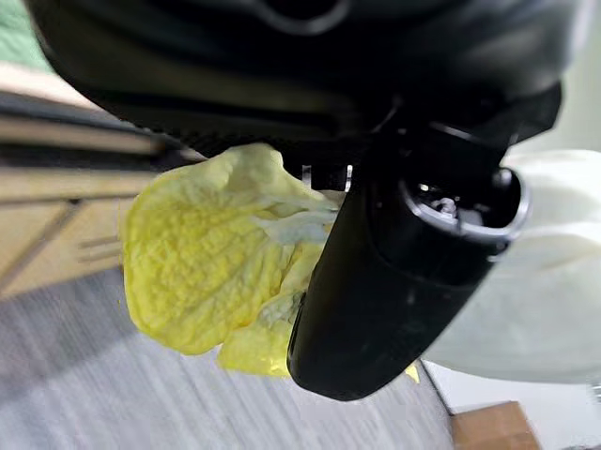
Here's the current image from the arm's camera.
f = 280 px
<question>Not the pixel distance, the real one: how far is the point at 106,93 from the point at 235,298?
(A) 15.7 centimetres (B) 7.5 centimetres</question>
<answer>(B)</answer>
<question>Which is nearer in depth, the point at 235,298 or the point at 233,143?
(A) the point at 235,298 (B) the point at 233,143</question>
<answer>(B)</answer>
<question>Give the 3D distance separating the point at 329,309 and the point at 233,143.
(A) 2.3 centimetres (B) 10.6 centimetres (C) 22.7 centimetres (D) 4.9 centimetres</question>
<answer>(D)</answer>
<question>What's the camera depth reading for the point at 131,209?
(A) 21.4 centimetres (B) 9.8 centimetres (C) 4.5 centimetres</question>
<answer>(B)</answer>
